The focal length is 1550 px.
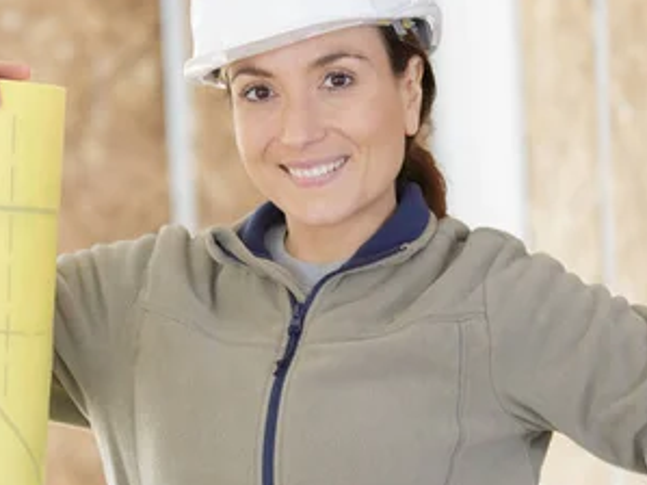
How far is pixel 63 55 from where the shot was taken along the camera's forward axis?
400cm

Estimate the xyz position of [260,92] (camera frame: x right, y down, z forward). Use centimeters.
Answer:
(-7, -18, 185)

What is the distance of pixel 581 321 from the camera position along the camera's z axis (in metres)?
1.76

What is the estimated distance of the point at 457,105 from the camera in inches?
169

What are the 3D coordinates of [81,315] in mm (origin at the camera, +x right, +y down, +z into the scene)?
(-301, 90, 1916)

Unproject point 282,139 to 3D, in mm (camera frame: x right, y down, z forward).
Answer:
(-48, -120, 1813)

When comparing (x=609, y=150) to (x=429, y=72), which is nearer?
(x=429, y=72)

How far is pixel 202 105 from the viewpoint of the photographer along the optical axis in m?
4.11

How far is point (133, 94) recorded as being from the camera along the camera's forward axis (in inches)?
160

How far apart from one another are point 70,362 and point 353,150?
17.6 inches

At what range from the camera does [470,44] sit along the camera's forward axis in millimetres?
4210

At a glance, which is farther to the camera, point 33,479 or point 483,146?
point 483,146

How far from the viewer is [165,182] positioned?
4.10 meters

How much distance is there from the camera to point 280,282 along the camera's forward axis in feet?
6.01

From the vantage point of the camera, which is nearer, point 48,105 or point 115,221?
point 48,105

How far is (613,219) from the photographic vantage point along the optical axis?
3557mm

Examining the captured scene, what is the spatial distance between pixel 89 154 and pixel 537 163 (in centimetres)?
116

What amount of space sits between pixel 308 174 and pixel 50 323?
1.15 feet

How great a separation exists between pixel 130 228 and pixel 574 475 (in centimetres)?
131

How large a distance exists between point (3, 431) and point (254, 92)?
1.63 ft

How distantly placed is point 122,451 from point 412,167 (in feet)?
1.74
